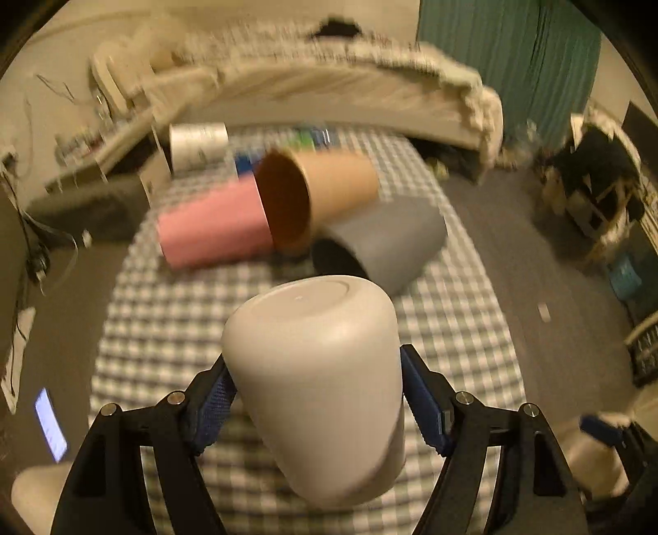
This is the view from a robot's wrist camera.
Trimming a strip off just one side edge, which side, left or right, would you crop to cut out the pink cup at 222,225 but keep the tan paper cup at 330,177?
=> left
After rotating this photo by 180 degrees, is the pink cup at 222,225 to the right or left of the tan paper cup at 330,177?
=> right
